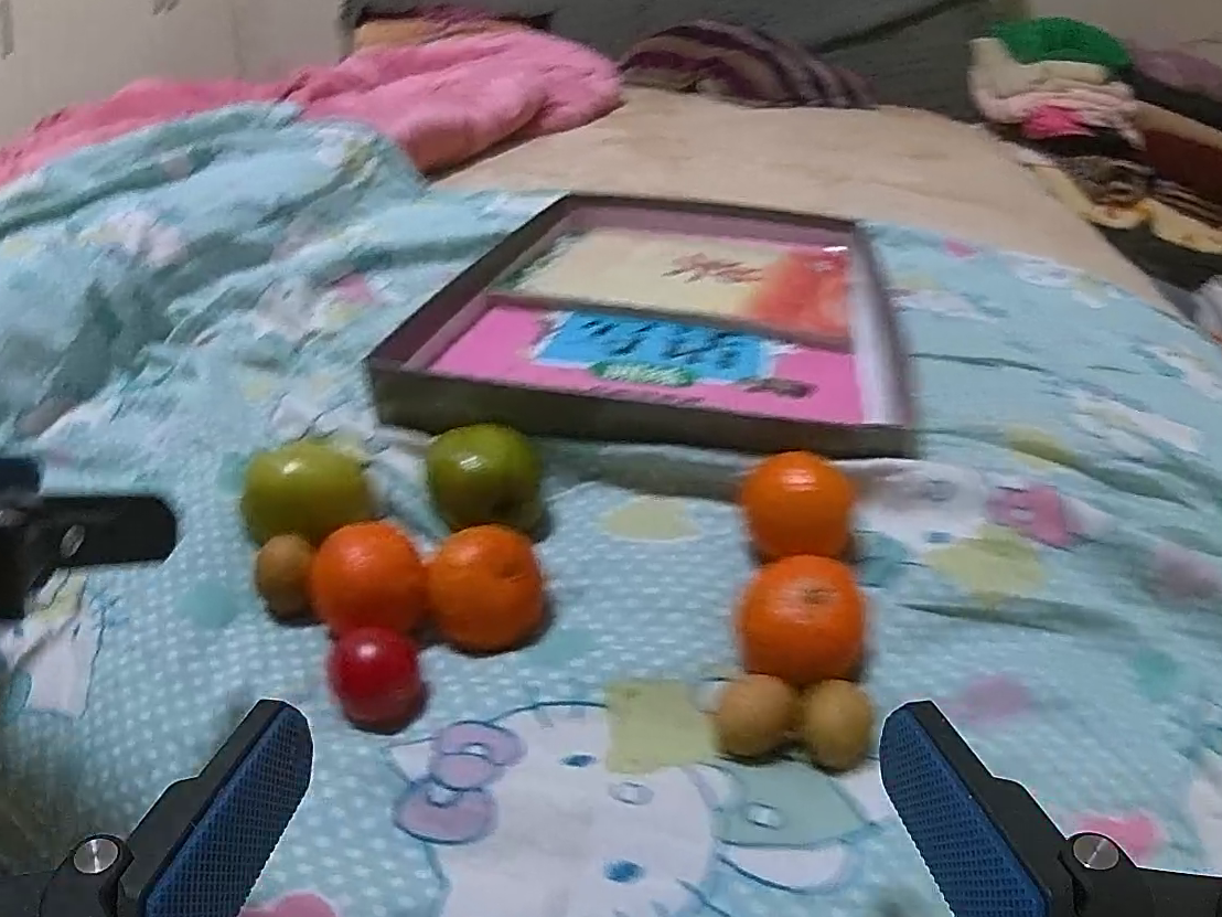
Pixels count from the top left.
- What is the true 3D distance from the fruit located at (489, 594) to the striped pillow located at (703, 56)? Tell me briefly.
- Around 159.2 centimetres.
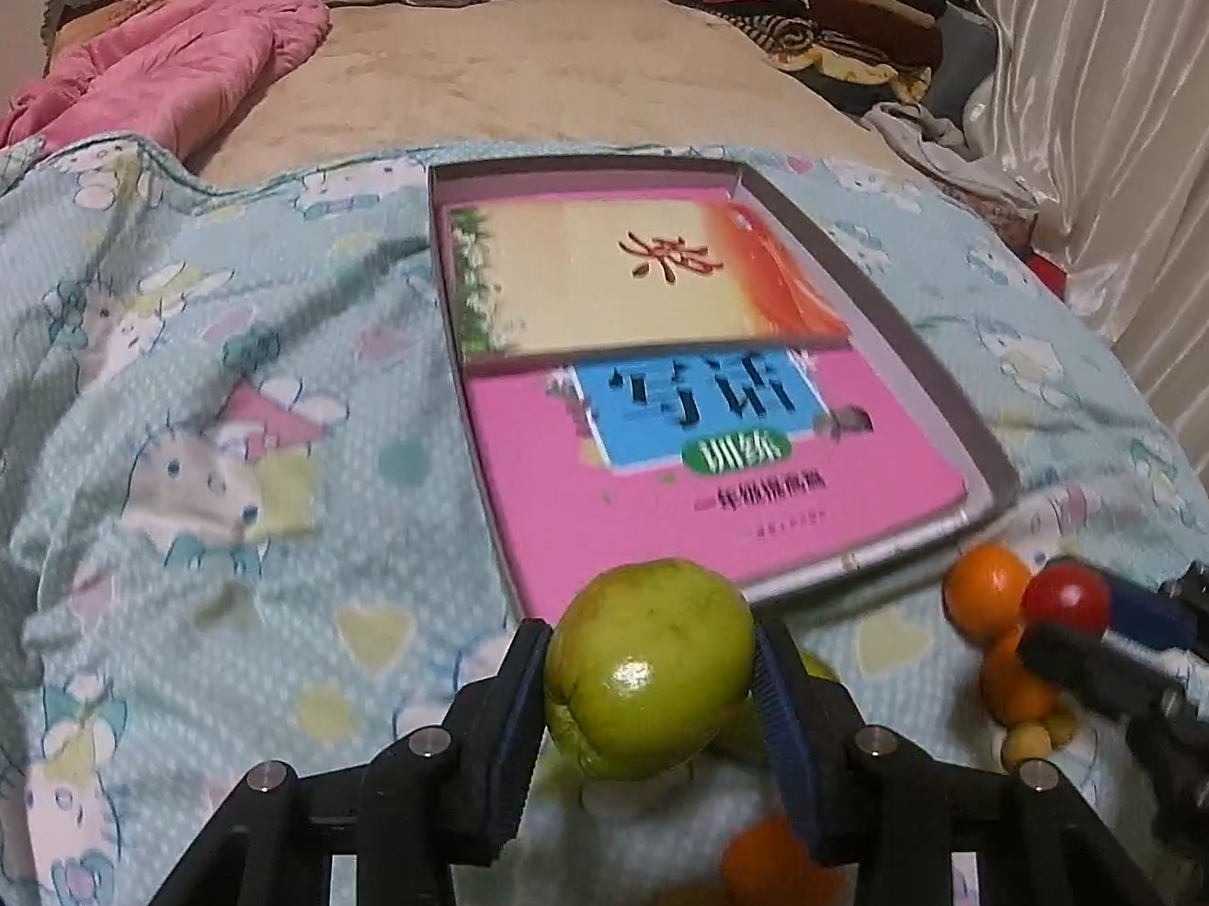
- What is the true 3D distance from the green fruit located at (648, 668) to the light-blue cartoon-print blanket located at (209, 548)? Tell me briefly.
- Around 18.1 centimetres.
